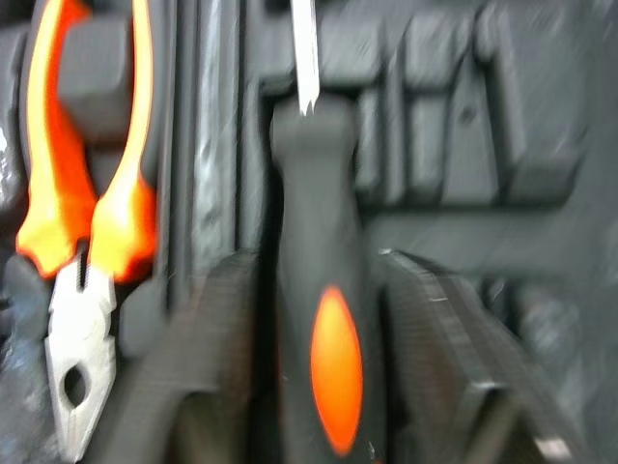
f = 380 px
Estimate how far from the lens the screwdriver at (323, 328) is. I need it in inches.

2.9 inches

So how far away from us is pixel (40, 303) in this picture (inches)?

4.4 inches

Q: distance between pixel (68, 59) and pixel (103, 100) (inches)?

0.7 inches

the depth at pixel (284, 161) (inches)?

3.5 inches

